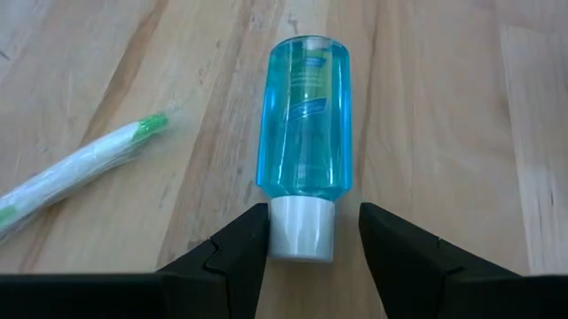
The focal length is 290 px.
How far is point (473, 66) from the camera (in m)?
0.150
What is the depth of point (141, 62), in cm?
13.9
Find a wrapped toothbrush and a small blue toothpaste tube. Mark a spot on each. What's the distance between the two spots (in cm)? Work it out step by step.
Wrapped toothbrush: at (72, 173), depth ≈ 11.2 cm
Small blue toothpaste tube: at (303, 133), depth ≈ 10.4 cm
Offset in the image plane ≈ 9.2 cm
Depth offset = 11.2 − 10.4 = 0.8 cm
Straight-line distance = √(offset in the image plane² + depth offset²) = √(9.2² + 0.8²) = 9.2 cm
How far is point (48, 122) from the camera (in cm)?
12.5
